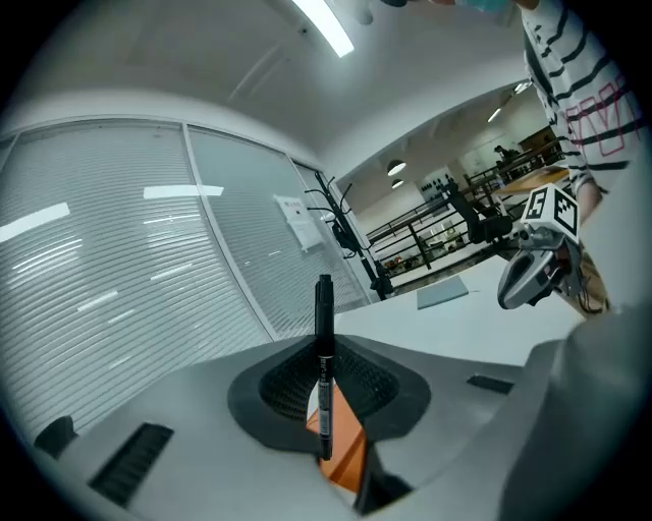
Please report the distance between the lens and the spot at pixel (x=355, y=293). That's 1.44 m.
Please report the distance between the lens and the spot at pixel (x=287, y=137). That's 1.78 m.
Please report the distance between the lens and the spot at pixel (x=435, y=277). That's 2.15 m.
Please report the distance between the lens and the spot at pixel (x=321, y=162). That's 2.42 m.
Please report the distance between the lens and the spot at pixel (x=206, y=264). That's 0.54 m.
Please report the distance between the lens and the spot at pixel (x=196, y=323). That's 0.43 m.
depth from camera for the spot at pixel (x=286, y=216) 1.09 m from the camera.
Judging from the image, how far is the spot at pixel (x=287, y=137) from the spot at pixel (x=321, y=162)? My estimate is 0.79 m.
